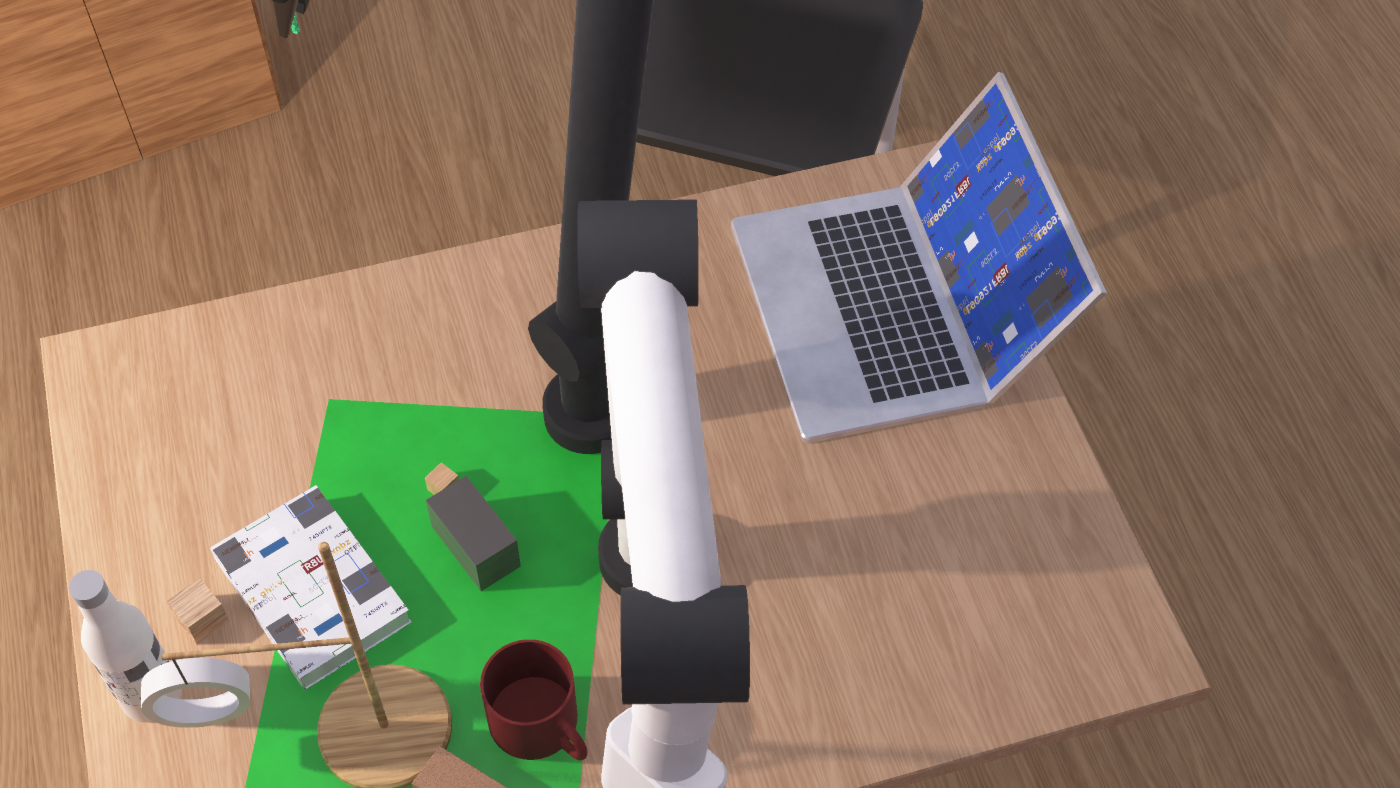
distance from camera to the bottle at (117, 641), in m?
I'd say 1.58 m.

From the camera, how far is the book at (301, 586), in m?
Maybe 1.76 m.

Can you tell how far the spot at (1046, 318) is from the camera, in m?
Looks like 1.85 m.

